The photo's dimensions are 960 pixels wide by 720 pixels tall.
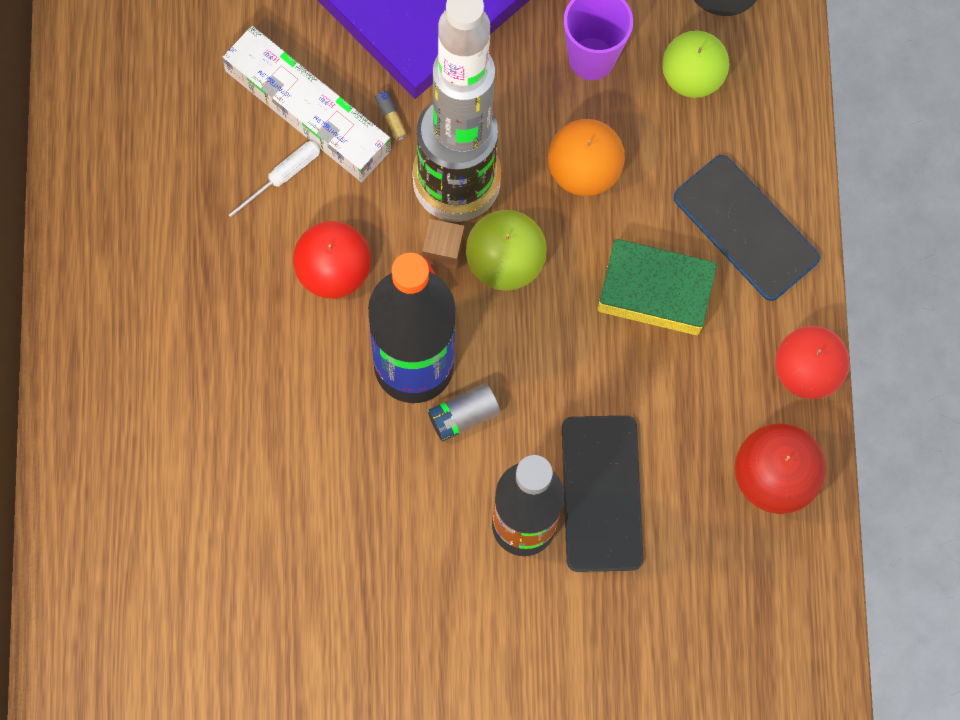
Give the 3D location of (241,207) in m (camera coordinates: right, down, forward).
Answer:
(-0.230, -0.147, 2.133)

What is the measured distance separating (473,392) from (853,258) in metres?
0.877

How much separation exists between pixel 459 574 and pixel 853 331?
2.923 feet

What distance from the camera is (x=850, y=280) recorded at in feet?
9.124

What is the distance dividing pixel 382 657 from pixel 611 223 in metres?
0.474

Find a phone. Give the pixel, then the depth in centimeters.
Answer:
(746, 227), 213.9 centimeters

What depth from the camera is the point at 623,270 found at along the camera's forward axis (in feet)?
6.881

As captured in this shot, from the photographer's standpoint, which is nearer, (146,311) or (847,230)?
(146,311)

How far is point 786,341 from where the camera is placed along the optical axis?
206.9 centimetres

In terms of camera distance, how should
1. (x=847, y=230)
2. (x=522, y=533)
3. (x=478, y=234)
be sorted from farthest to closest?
(x=847, y=230) → (x=478, y=234) → (x=522, y=533)

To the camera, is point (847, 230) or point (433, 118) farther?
point (847, 230)

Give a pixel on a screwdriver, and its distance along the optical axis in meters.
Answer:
(287, 169), 2.137 meters

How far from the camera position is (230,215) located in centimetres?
213.0

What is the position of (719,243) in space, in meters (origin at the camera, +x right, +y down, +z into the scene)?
(0.231, -0.112, 2.134)

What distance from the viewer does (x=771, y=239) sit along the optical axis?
213.6 centimetres

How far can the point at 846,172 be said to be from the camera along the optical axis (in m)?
2.818

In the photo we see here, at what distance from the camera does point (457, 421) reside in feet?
6.760

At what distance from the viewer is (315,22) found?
7.200 feet

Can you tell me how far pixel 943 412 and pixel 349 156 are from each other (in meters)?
0.969
